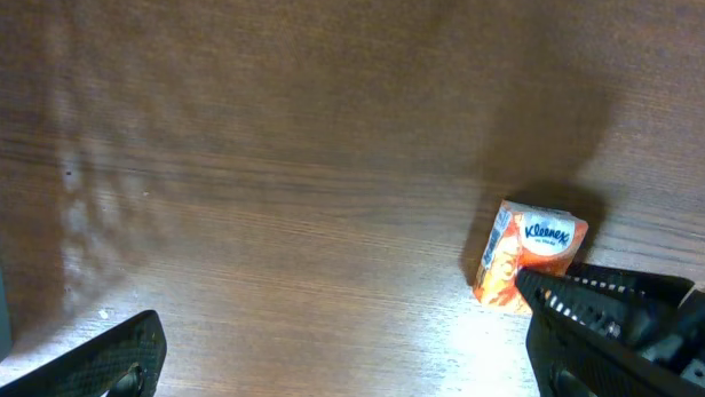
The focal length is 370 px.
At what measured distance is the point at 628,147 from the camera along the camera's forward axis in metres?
0.253

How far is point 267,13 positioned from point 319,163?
96mm

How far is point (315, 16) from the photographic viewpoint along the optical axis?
221 mm

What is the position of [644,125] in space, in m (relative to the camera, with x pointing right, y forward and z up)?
(0.196, 0.249, 0.049)

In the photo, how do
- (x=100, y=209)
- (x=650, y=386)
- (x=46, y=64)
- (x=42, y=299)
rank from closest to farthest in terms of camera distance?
1. (x=650, y=386)
2. (x=46, y=64)
3. (x=100, y=209)
4. (x=42, y=299)

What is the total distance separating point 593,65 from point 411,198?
14.2 centimetres

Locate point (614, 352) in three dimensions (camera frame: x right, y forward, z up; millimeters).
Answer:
(51, 73, -30)

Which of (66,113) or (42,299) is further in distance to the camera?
(42,299)

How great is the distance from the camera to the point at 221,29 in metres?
0.221

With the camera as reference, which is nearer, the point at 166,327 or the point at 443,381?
the point at 166,327

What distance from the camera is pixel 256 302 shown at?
0.924ft

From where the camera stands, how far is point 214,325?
0.287 m

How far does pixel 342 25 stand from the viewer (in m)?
0.223

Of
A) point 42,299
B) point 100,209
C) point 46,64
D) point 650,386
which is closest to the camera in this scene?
point 650,386

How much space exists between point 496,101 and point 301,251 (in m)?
0.167

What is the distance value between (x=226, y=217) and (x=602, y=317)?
24.2 centimetres

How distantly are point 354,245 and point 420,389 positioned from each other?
14.8 centimetres

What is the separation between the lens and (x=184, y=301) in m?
0.280

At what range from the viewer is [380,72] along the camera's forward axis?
23.2 cm

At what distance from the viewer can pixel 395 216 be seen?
0.863 feet

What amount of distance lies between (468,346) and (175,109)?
280 millimetres

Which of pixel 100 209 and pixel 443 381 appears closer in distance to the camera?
pixel 100 209

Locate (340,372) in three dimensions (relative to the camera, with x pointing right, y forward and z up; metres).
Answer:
(-0.010, 0.306, -0.144)
